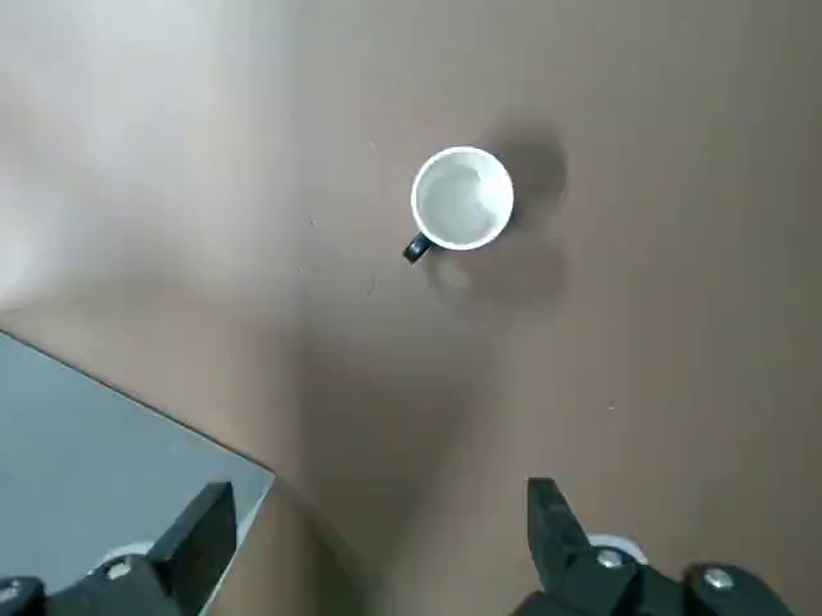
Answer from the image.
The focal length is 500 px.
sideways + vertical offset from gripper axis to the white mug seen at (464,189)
Shift 6.3cm right and 14.1cm up.

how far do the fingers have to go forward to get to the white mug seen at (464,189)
I'd say 40.7cm.

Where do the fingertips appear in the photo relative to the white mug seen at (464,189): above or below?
The fingertips appear below the white mug seen at (464,189) in the photo.

